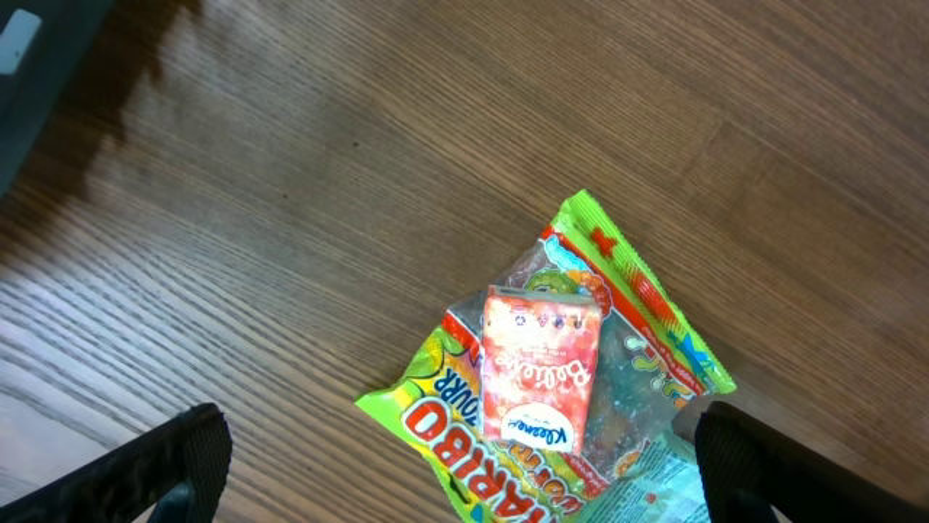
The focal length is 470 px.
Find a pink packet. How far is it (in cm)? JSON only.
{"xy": [540, 324], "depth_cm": 20.7}
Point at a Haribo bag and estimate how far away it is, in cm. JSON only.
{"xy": [511, 481], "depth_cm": 24.9}
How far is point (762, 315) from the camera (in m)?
0.28
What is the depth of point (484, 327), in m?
0.21
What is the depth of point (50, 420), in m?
0.26
